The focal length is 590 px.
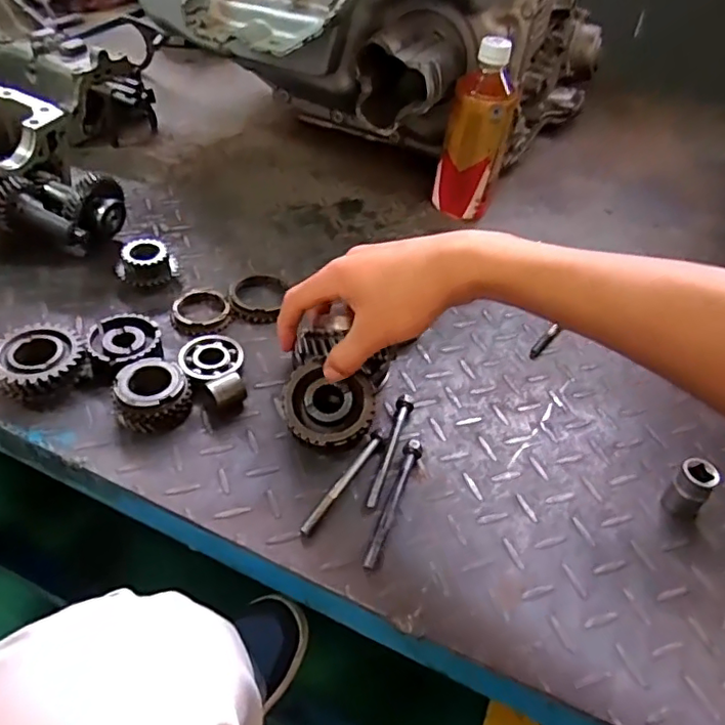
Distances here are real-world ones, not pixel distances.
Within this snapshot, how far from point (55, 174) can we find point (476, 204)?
0.446 metres

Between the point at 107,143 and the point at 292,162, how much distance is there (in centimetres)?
23.3

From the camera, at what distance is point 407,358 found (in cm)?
52.2

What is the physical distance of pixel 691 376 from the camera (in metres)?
0.297

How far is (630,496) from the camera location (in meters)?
0.429

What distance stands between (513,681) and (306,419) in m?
0.210

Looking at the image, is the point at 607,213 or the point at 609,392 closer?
the point at 609,392

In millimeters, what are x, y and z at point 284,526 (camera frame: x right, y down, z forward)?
(-52, 110, 396)

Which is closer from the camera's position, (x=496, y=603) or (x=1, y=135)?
(x=496, y=603)

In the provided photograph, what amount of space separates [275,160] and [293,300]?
416 millimetres

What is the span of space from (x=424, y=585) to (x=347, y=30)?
0.562m

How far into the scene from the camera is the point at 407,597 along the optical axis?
1.198ft

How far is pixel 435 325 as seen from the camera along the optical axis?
55.3 cm

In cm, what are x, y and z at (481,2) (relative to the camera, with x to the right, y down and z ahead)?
(12.1, -36.6, 60.3)

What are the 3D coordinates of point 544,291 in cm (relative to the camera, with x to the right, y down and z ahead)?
(10.0, -3.9, 32.8)

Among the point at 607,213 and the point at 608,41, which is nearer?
the point at 607,213

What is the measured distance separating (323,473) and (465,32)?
497 mm

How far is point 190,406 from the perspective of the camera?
1.501ft

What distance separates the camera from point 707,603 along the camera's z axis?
0.380 metres

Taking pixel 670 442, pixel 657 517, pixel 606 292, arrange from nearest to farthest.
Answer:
pixel 606 292 → pixel 657 517 → pixel 670 442

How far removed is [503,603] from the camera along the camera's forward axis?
0.370 m

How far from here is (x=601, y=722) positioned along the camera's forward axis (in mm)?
326

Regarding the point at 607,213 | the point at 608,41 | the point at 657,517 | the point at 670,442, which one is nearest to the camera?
the point at 657,517
